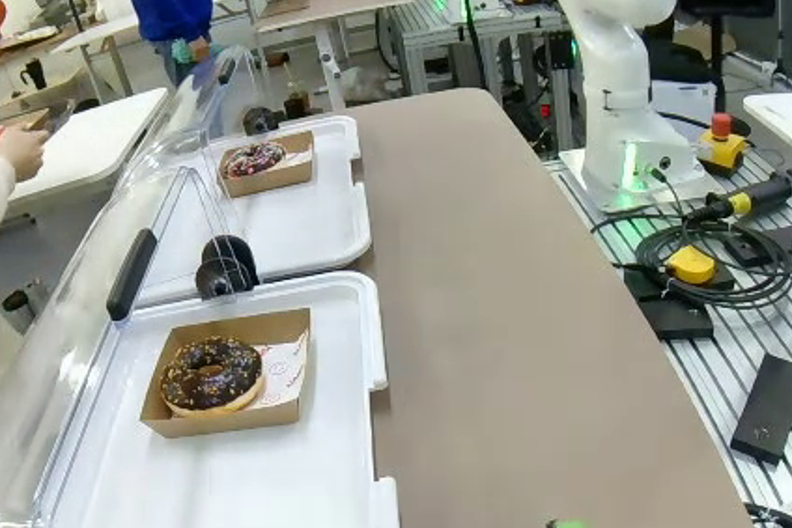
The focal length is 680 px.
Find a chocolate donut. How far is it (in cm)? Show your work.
Pixel: (213, 375)
Edge pixels: (162, 378), (263, 372)
Apparent size = sqrt((263 - 162)^2 + (378 - 372)^2) = 101 px
Actual size ≈ 9.1 cm
Distance = focal length * actual size / apparent size = 680 * 9.1 / 101 = 61.3 cm
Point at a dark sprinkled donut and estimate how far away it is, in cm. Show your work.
Pixel: (254, 159)
Edge pixels: (225, 166), (284, 151)
Apparent size = sqrt((284 - 225)^2 + (166 - 151)^2) = 61 px
Actual size ≈ 8.9 cm
Distance = focal length * actual size / apparent size = 680 * 8.9 / 61 = 99.2 cm
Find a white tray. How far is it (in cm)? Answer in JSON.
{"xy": [271, 523], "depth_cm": 48.3}
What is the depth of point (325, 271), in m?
0.725
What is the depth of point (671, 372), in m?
0.503
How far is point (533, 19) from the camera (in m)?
2.108
